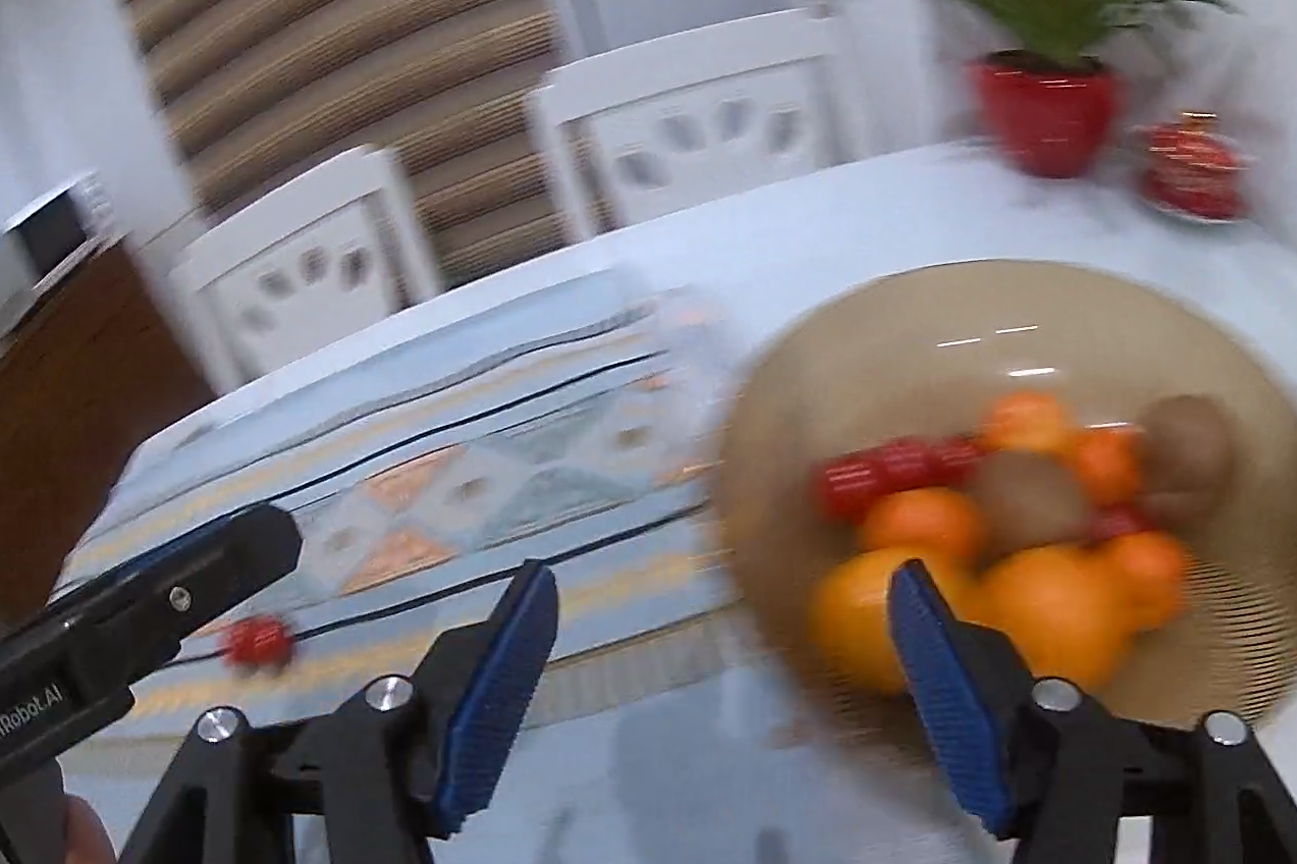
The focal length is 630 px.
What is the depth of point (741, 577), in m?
0.220
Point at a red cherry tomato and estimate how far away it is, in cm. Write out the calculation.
Location: (847, 487)
Endpoints: (817, 500), (882, 478)
Apparent span = √((882 - 817)² + (500 - 478)²) = 69 px
Actual span ≈ 3.0 cm
Distance = focal length · actual span / apparent span = 630 · 3.0 / 69 = 27.4 cm
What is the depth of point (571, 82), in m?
0.609
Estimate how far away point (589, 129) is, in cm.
64.0
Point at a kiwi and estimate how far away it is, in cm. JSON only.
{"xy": [1033, 501], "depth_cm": 22.8}
